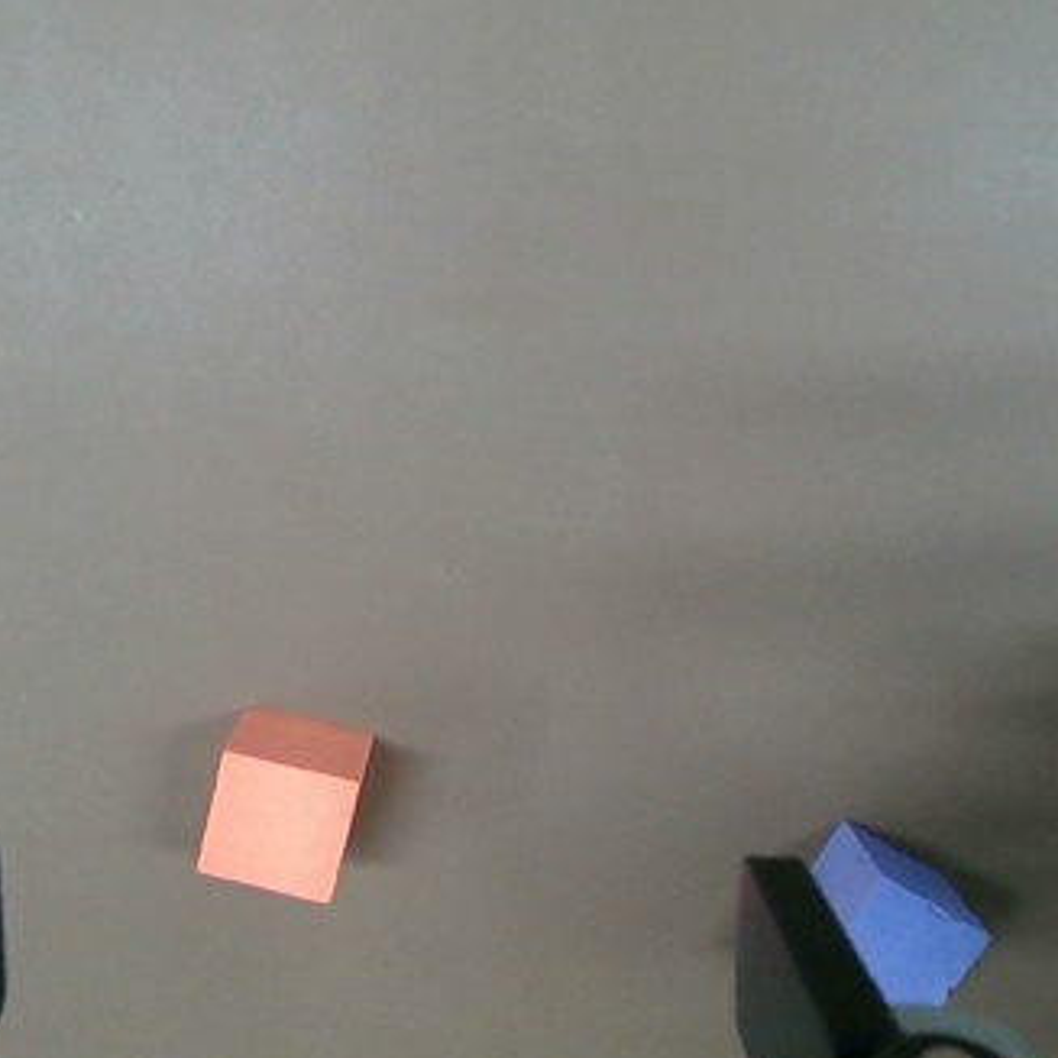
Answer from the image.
The orange cube at <292, 771> — how wide is it in reality? 2.4 in
